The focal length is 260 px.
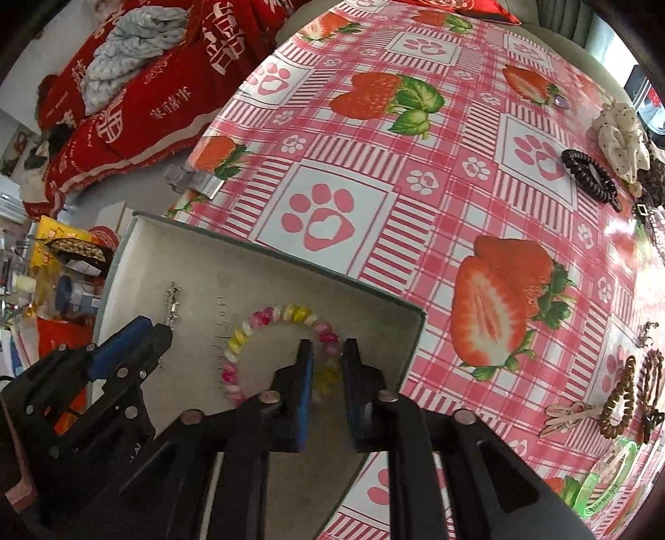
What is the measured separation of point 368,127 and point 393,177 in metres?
0.049

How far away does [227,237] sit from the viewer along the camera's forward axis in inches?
5.01

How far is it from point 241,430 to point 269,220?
0.129m

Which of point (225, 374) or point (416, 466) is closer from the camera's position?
point (416, 466)

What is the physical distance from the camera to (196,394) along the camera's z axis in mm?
142

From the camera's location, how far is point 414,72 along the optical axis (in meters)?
0.163

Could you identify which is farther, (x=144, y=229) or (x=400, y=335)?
(x=144, y=229)

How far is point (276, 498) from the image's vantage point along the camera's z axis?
117mm

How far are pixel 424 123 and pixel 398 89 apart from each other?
0.048m

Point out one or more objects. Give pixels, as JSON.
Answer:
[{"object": "green clip", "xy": [611, 477]}, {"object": "dark coil tie", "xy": [589, 175]}, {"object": "cream scrunchie", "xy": [621, 141]}]

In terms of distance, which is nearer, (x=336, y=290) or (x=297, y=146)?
(x=336, y=290)

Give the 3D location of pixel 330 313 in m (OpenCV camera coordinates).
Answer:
(0.002, 0.015, 0.130)

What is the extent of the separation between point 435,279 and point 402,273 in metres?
0.019

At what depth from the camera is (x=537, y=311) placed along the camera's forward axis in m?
0.110

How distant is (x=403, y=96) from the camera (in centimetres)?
15.8

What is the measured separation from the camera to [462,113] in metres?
0.144

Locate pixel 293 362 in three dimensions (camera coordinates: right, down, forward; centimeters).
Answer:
(-1.7, 4.2, 13.0)

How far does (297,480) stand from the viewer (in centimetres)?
11.7
